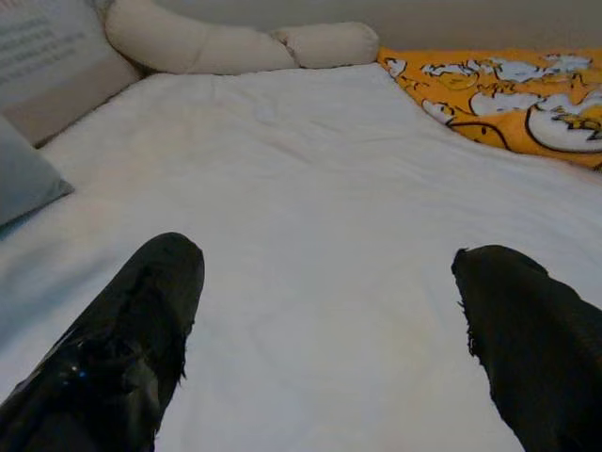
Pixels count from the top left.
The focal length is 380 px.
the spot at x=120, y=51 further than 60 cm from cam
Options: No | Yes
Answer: Yes
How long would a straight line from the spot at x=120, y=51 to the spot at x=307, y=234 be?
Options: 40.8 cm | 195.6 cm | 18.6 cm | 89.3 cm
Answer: 89.3 cm
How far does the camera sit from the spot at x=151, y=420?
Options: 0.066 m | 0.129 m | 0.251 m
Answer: 0.066 m
